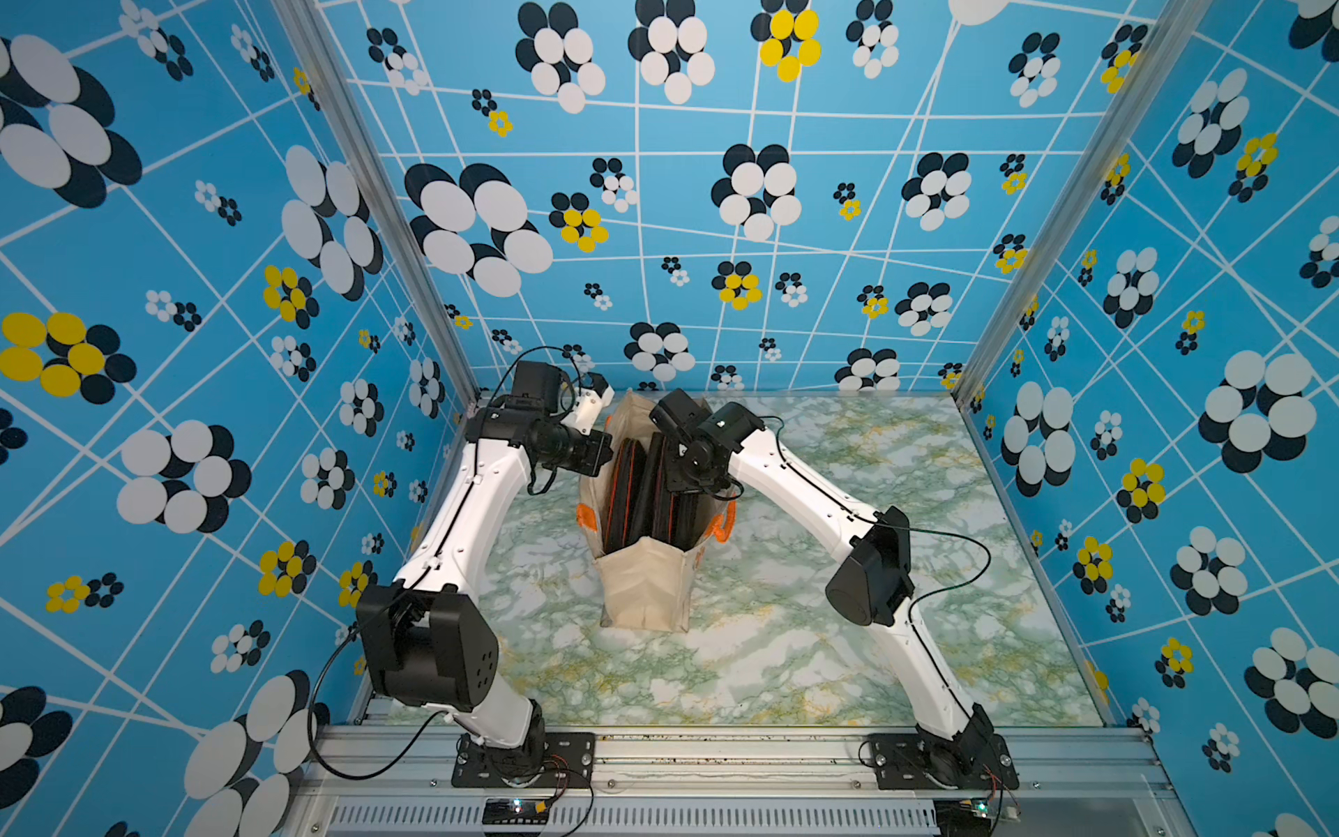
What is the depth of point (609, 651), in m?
0.85
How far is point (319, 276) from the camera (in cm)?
76.7
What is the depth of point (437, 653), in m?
0.43
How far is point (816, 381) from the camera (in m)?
1.24
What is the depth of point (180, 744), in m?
0.58
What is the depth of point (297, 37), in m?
0.70
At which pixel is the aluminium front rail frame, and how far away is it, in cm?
(395, 780), 73.7 cm
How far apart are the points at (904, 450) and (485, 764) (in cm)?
95.9
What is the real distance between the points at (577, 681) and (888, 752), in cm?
48.2
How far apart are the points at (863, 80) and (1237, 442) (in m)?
0.71
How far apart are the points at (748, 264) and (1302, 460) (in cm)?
80.8
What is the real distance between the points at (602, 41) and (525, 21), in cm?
10.9
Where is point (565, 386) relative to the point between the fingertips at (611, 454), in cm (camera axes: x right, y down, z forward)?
-3.9, -9.5, -15.1
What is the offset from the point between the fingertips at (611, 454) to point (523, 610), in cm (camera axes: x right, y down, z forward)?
-16.4, 27.6, 6.5
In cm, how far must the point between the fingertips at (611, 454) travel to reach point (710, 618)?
33.6
